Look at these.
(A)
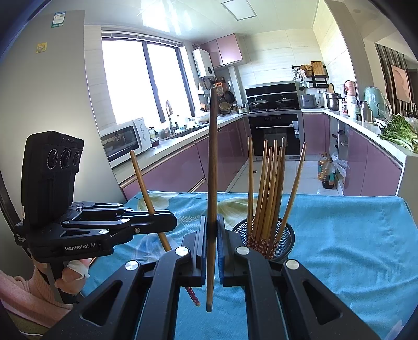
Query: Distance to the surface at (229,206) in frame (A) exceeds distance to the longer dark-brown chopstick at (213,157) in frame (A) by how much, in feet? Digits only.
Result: 1.0
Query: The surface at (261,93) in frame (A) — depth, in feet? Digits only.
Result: 7.6
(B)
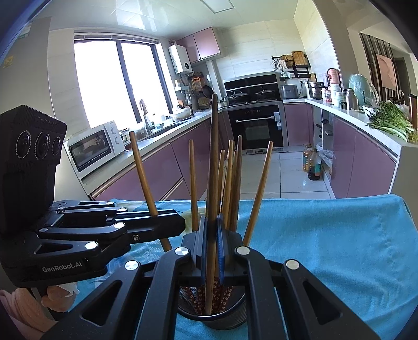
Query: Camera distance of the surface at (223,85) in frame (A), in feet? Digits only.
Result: 8.4
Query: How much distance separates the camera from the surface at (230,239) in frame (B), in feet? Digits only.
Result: 0.3
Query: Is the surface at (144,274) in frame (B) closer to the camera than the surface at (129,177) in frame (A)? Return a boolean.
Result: true
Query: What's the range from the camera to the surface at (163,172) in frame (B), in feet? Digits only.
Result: 3.6
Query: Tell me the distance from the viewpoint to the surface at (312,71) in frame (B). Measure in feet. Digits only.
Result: 5.6
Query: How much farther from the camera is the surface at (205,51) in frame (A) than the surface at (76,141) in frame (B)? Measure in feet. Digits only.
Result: 4.7
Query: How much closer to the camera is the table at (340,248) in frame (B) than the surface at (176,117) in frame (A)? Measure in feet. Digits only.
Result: 5.2
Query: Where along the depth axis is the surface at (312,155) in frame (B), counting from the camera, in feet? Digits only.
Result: 4.7
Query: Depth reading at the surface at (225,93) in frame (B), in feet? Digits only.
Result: 8.3
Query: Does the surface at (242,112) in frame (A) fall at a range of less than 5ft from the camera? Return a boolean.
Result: false
